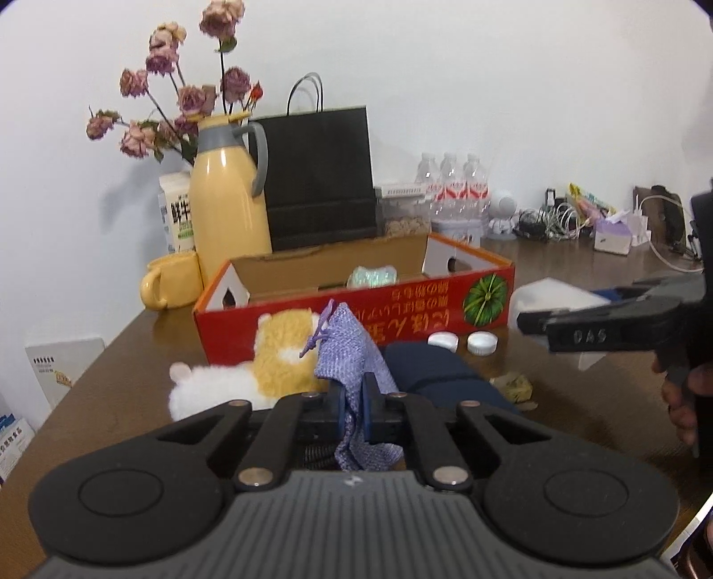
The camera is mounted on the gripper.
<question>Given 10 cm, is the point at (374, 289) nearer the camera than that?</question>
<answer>no</answer>
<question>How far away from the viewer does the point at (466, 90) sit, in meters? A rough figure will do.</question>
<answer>0.72 m</answer>
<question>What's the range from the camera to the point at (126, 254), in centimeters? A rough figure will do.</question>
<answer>73 cm</answer>
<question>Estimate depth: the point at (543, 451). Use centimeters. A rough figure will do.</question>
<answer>6 cm</answer>
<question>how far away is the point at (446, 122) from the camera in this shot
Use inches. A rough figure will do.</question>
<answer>29 in</answer>
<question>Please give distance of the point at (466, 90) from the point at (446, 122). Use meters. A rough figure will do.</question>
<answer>0.12 m</answer>
